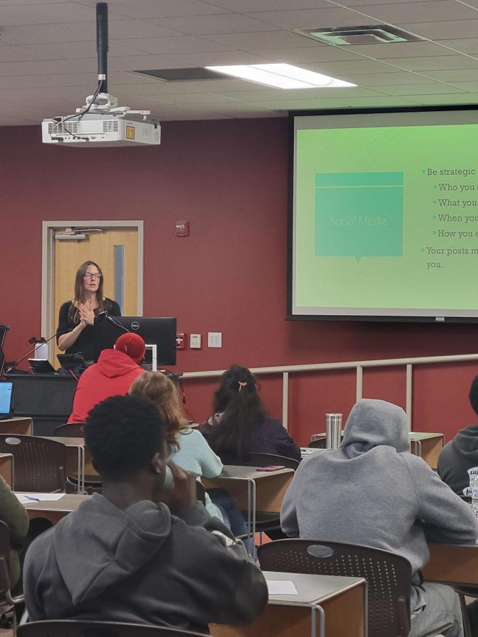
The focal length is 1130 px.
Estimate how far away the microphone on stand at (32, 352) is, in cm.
785.2
